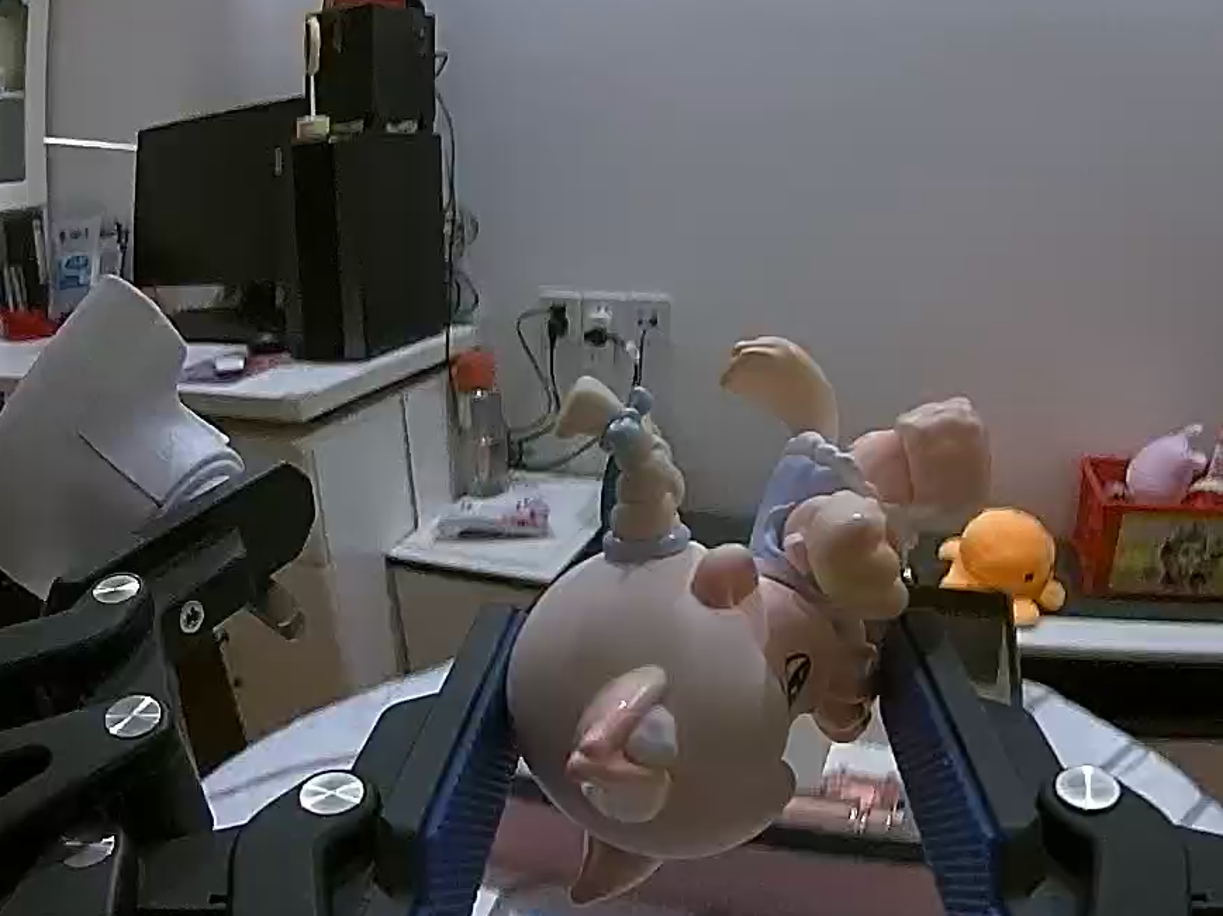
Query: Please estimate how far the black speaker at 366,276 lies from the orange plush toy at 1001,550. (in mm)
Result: 1041mm
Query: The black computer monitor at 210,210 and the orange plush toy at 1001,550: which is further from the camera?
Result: the black computer monitor
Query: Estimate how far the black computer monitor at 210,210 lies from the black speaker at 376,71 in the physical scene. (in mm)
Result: 541mm
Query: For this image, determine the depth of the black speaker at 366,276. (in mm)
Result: 1292mm
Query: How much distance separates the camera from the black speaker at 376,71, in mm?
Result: 1237mm
